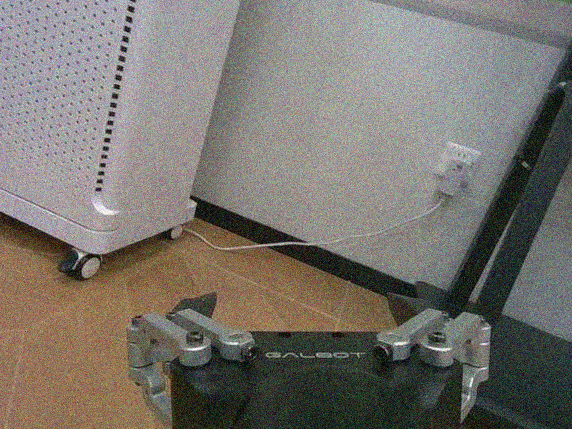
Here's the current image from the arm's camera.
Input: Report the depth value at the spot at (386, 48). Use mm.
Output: 880
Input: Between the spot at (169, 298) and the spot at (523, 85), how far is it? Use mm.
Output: 893
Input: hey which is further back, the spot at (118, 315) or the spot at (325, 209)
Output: spot at (325, 209)
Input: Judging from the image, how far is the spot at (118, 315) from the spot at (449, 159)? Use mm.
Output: 792
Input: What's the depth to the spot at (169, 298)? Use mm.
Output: 671
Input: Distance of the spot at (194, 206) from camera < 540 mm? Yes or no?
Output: no
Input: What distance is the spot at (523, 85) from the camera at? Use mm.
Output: 817
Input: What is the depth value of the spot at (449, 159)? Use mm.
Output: 879
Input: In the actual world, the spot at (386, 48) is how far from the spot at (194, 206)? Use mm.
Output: 613
